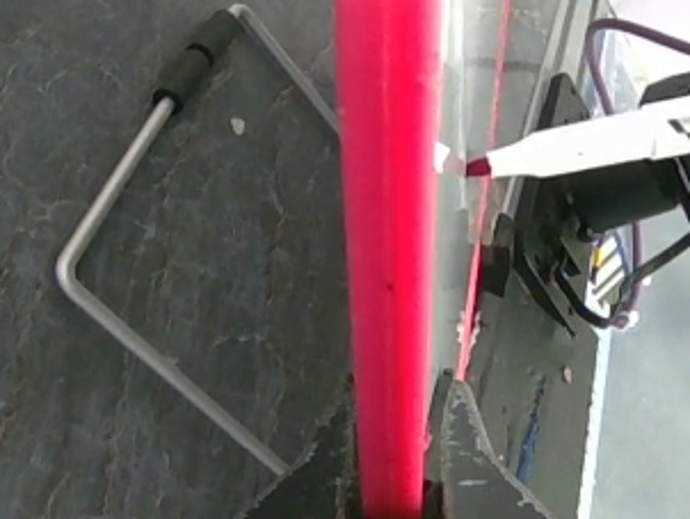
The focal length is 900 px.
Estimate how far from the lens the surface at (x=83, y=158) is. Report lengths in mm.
269
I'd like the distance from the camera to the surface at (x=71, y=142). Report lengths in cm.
26.7
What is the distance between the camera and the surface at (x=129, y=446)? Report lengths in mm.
251
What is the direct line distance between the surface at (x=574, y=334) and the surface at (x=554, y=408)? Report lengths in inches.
2.3
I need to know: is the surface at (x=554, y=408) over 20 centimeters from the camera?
yes
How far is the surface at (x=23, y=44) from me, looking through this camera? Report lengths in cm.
26.3
